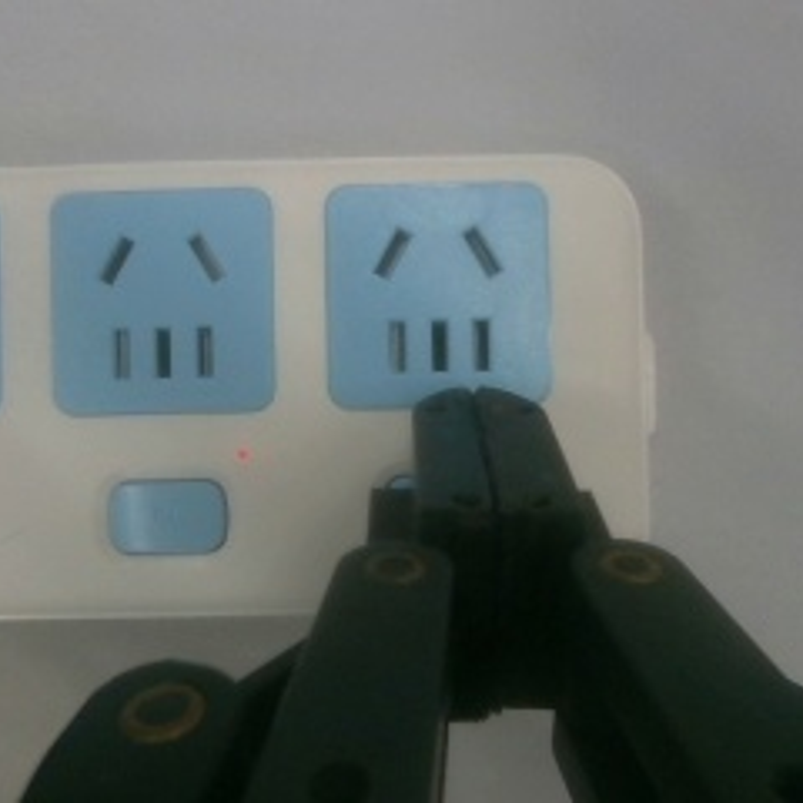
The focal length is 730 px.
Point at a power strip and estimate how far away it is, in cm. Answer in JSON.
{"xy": [65, 376], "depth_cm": 11.0}
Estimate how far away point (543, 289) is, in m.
0.112
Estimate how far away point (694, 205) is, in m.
0.142
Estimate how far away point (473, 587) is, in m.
0.078
